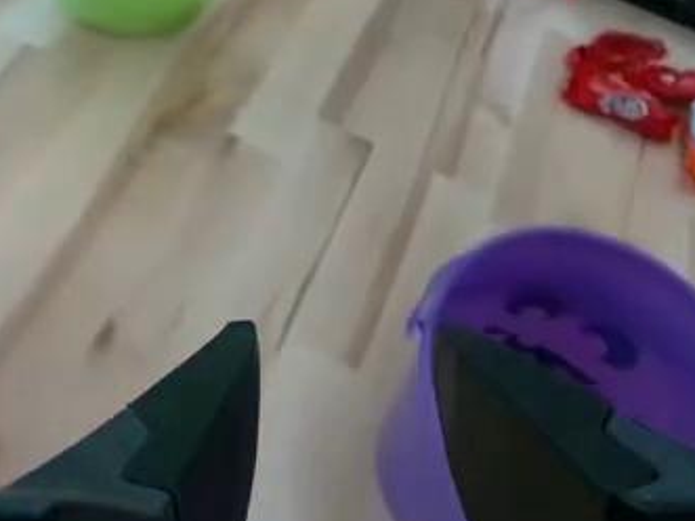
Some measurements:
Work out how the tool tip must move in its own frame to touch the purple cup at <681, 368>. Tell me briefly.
Go 16.3 cm right, 10.4 cm down and 16.4 cm forward.
